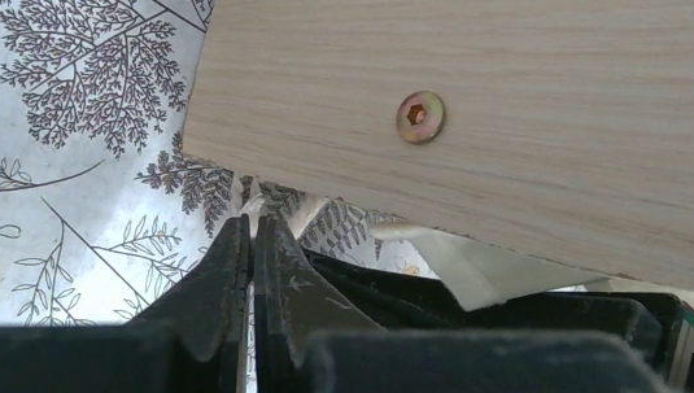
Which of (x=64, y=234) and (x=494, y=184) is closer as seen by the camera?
(x=494, y=184)

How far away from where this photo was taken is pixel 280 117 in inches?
5.81

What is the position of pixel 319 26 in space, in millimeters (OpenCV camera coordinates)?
(-7, -44, 141)

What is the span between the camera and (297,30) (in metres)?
0.148

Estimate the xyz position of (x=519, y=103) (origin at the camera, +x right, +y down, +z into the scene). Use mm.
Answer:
(30, -17, 102)

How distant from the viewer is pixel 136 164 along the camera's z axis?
18.0 cm

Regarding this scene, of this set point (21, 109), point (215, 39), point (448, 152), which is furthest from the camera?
point (215, 39)

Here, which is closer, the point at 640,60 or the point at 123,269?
the point at 640,60

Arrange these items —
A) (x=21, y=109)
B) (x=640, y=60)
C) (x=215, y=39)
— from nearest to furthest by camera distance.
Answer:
(x=640, y=60) < (x=21, y=109) < (x=215, y=39)

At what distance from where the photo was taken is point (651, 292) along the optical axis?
0.169 metres

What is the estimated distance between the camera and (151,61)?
0.580 feet

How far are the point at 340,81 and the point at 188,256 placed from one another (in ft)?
0.340

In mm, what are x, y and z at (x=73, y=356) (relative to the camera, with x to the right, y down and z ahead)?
(-16, 9, 31)

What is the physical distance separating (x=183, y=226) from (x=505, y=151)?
13.2cm

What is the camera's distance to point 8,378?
0.030 metres

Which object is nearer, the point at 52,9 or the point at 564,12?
the point at 564,12

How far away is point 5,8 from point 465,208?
0.437 ft

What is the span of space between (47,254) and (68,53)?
0.063 m

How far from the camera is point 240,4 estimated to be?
0.175 meters

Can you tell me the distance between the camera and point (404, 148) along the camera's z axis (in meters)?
0.118

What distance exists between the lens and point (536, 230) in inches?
3.83

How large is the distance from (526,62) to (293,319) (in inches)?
2.41
